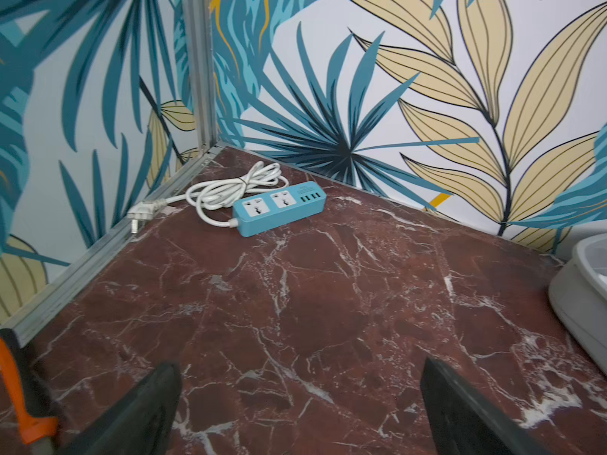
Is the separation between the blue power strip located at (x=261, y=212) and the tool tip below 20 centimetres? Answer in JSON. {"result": false}
